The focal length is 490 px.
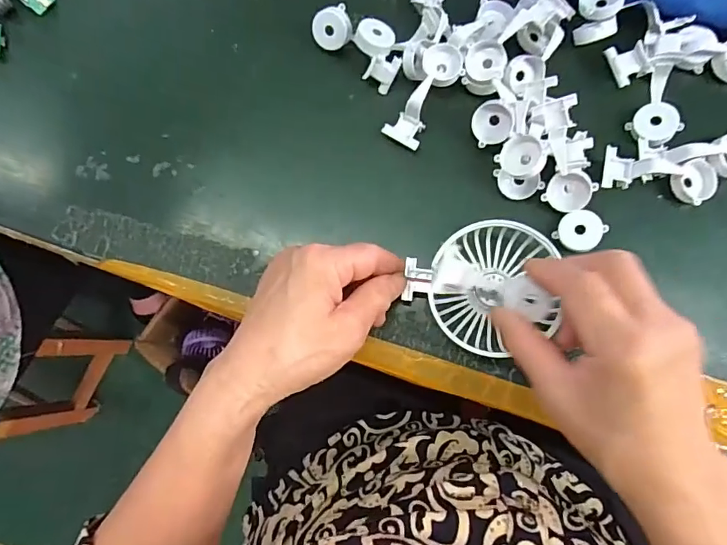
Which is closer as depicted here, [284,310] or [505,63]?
[284,310]

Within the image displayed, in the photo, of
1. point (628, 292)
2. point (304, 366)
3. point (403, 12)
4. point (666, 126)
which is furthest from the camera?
point (403, 12)

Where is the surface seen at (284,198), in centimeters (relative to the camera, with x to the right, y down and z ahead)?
(-6.0, -5.6, 37.3)

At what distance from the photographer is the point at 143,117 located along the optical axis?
0.391 meters

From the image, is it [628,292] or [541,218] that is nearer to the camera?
[628,292]

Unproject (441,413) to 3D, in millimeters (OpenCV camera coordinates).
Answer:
(73, 133, 462)

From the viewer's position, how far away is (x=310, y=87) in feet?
1.250

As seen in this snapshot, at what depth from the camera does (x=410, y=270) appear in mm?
339

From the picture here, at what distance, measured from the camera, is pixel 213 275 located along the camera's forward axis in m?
0.375

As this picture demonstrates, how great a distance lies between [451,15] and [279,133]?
0.162 m

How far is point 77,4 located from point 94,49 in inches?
1.92

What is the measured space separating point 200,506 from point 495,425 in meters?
0.260

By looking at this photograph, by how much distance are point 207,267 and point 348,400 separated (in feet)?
0.644

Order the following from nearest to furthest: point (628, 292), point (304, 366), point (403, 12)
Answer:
point (628, 292) → point (304, 366) → point (403, 12)

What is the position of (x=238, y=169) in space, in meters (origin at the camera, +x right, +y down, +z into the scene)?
(-0.097, -0.080, 0.379)

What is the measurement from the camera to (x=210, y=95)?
38.7 cm

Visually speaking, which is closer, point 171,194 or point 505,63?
point 505,63

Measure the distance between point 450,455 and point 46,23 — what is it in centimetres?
49.2

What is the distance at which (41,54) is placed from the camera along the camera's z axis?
16.32 inches

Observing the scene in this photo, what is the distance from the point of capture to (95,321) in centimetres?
93.8

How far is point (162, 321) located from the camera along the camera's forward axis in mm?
821

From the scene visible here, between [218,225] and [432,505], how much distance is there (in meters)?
0.248

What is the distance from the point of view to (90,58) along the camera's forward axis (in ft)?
1.315
